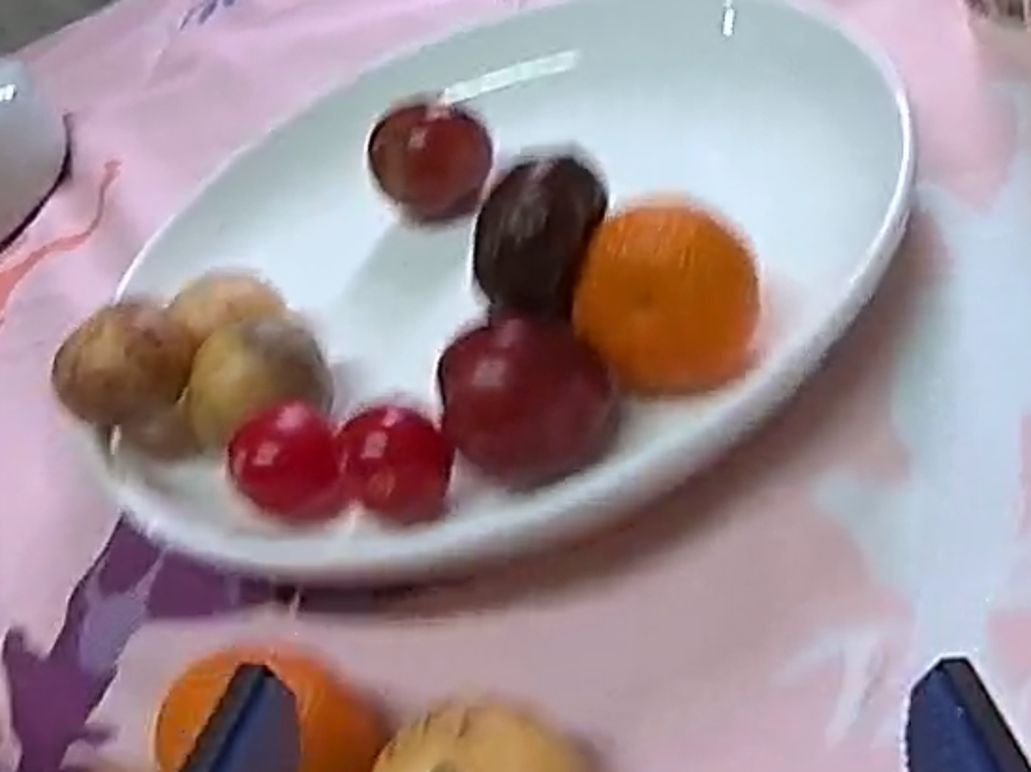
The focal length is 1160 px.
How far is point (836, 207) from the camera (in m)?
0.308
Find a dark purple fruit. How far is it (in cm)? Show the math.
Position in the image: (536, 226)
Edge pixels: (506, 313), (562, 155)
Span in pixels = √((562 - 506)² + (313 - 155)²) = 168 px
Physical span ≈ 4.0 cm
Depth = focal length · physical span / span in pixels = 1160 · 4.0 / 168 = 27.6 cm
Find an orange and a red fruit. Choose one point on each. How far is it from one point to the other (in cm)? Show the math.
Orange: pixel (673, 286), depth ≈ 26.3 cm
Red fruit: pixel (526, 395), depth ≈ 25.6 cm
Difference in the image plane ≈ 4.1 cm
Depth difference = 26.3 - 25.6 = 0.7 cm
Distance = √(difference in the image plane² + depth difference²) = √(4.1² + 0.7²) = 4.2 cm
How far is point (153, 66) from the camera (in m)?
0.575
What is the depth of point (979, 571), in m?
0.228
